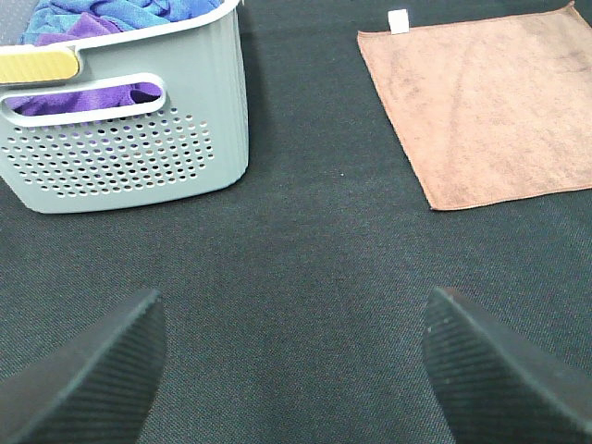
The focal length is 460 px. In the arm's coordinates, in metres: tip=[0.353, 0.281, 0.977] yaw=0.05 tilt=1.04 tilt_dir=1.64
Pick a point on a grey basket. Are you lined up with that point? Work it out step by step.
Grey basket: at (184, 121)
Spot straight below the gripper: below the picture
Offset right in the picture ≈ -0.095 m
Offset up in the picture ≈ 0.248 m
Picture right, in the arm's axes = (cos(yaw), sin(yaw)) = (cos(0.05), sin(0.05)) = (0.999, 0.050)
Picture up, in the arm's axes = (-sin(yaw), cos(yaw)) = (-0.050, 0.999)
Move = offset right × picture right + offset up × picture up = -0.095 × (0.999, 0.050) + 0.248 × (-0.050, 0.999) = (-0.107, 0.243) m
New position = tip + move = (0.353, 0.281) + (-0.107, 0.243) = (0.246, 0.524) m
Distance to move = √((-0.107)² + 0.243²) = 0.266 m
Lined up (within 0.02 m)? 0.266 ≥ 0.02, so no
